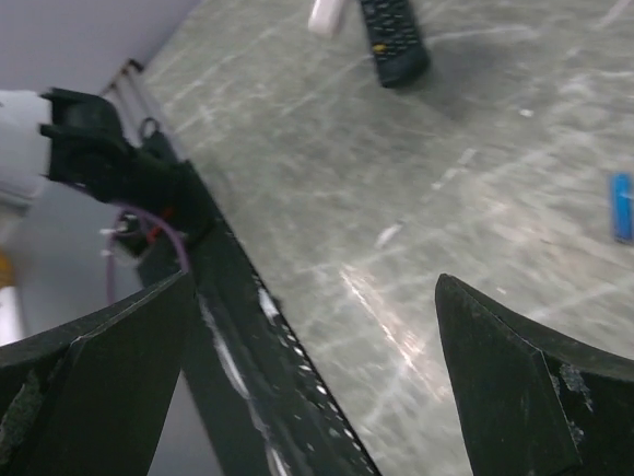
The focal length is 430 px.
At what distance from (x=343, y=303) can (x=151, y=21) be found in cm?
55.9

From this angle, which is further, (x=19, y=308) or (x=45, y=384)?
(x=19, y=308)

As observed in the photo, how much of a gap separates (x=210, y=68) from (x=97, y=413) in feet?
1.801

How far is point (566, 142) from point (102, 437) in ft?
1.047

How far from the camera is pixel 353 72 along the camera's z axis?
424mm

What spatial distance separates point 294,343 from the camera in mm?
366

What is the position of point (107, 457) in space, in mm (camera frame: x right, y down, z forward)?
(-46, 48, 95)

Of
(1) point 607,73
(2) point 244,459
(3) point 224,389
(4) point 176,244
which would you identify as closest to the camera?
(1) point 607,73

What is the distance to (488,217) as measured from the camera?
1.015 feet

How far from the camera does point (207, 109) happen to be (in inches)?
21.26

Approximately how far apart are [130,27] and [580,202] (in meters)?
0.655

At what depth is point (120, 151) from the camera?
421 mm

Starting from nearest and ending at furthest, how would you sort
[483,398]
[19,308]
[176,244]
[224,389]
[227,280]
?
1. [483,398]
2. [224,389]
3. [227,280]
4. [176,244]
5. [19,308]

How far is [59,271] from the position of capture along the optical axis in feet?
1.997

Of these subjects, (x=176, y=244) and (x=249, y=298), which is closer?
(x=249, y=298)

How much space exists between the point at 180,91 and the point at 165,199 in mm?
182

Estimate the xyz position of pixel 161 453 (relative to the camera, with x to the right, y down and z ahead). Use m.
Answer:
(-0.145, 0.201, 0.406)

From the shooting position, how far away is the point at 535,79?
1.052 ft

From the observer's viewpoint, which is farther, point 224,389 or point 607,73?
point 224,389

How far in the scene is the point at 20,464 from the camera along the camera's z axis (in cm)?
7.1

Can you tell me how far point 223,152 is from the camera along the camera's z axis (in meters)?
0.496

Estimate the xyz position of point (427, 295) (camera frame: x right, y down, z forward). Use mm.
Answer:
(82, 43, 317)

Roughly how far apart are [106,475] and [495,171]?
0.303 m
